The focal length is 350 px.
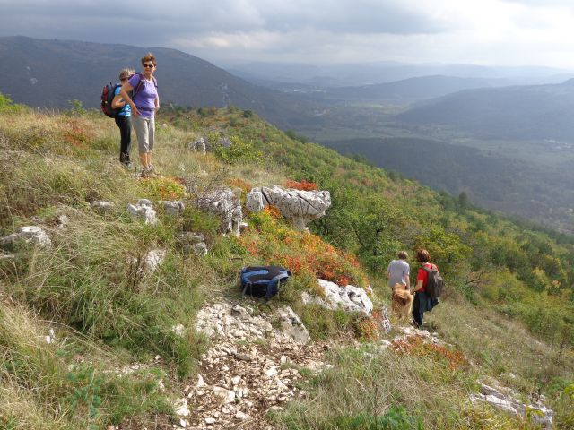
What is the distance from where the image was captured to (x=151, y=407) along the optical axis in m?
3.01

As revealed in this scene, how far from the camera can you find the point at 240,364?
13.4ft

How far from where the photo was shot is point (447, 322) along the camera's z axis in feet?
31.0

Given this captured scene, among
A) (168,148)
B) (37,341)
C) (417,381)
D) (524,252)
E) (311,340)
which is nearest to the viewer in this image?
(37,341)

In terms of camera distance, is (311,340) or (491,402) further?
(311,340)

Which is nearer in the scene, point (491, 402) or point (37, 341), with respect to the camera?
point (37, 341)

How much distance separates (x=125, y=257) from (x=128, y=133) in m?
4.11

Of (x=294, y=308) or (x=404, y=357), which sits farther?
(x=294, y=308)

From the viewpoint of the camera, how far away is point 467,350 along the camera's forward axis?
6.94 metres

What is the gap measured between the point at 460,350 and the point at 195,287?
519cm

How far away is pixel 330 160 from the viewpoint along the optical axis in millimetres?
47375

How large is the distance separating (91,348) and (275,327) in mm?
2315

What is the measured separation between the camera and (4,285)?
3.62 m

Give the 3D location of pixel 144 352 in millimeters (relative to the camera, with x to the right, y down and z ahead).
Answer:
(-1454, 1408, 3615)

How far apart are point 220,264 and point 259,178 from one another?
5845 millimetres

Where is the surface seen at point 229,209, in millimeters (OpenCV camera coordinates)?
(-1105, -111, 6750)

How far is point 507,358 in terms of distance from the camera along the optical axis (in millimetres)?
7230

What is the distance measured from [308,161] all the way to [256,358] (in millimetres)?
30632

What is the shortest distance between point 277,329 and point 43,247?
9.99ft

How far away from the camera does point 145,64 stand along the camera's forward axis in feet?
22.4

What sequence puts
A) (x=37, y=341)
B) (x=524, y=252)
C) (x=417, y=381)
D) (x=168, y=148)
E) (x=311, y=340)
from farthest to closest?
(x=524, y=252) > (x=168, y=148) > (x=311, y=340) > (x=417, y=381) > (x=37, y=341)

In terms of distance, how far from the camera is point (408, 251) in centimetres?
1845

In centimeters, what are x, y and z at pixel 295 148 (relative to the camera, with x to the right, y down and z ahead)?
(101, -794, 4197)
